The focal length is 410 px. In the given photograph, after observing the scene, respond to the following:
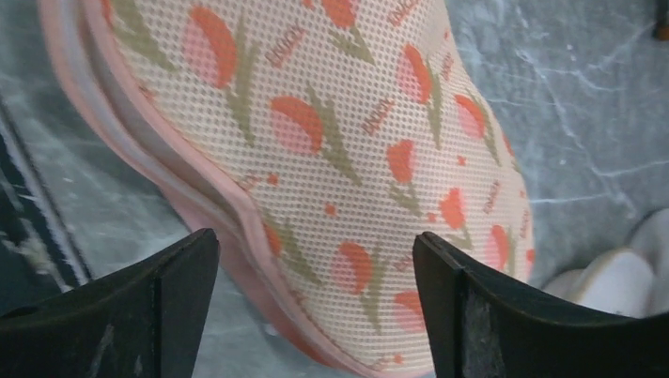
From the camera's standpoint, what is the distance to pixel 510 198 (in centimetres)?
25.3

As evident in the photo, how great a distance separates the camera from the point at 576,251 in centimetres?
38.6

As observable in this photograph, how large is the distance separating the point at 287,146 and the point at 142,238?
0.299 ft

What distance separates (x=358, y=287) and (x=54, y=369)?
6.14 inches

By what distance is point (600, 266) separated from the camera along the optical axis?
0.341 meters

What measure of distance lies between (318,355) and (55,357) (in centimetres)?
19.7

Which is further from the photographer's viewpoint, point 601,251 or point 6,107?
point 601,251

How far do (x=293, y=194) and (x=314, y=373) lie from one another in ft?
0.492

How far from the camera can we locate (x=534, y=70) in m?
0.307

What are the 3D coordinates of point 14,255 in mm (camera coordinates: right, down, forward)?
(-142, 30, 178)

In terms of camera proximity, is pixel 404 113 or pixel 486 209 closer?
pixel 404 113

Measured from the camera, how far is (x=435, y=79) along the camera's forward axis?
210 millimetres

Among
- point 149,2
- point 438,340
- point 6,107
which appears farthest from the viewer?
point 6,107

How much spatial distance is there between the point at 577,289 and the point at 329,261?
24.6cm

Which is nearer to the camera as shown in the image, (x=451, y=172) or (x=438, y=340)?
(x=438, y=340)

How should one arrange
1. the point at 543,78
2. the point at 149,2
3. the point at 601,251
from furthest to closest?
the point at 601,251
the point at 543,78
the point at 149,2

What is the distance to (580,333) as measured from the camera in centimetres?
5.0

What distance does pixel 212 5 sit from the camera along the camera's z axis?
15.1 centimetres

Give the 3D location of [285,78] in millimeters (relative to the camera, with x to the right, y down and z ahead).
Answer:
(-21, -47, 172)

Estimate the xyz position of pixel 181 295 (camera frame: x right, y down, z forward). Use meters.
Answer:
(-0.042, 0.030, 0.112)

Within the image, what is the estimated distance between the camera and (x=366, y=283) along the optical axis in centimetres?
20.6

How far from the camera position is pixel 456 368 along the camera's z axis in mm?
99

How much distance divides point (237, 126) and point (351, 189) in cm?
6.0
